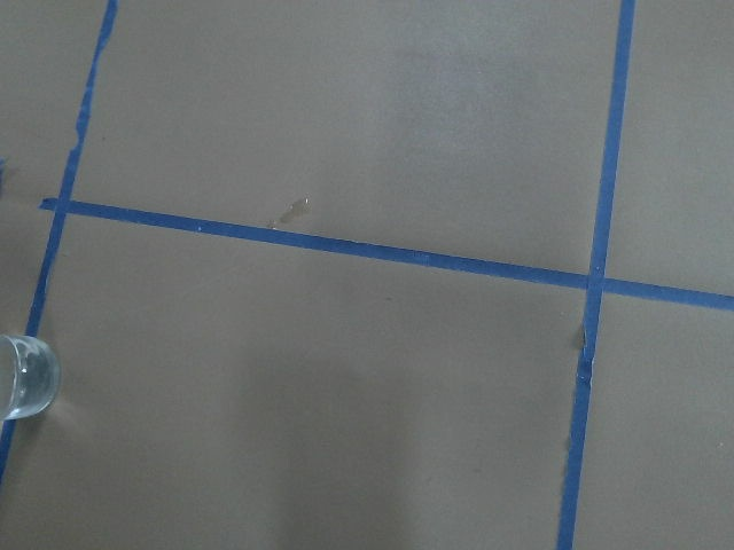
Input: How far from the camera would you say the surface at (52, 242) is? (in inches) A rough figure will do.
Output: 16 in
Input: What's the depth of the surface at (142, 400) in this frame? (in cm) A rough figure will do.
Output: 39 cm
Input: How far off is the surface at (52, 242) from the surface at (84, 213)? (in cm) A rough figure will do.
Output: 3 cm
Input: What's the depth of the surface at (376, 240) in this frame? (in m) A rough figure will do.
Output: 0.39 m
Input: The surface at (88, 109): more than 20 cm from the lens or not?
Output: Yep
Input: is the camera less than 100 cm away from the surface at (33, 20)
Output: Yep
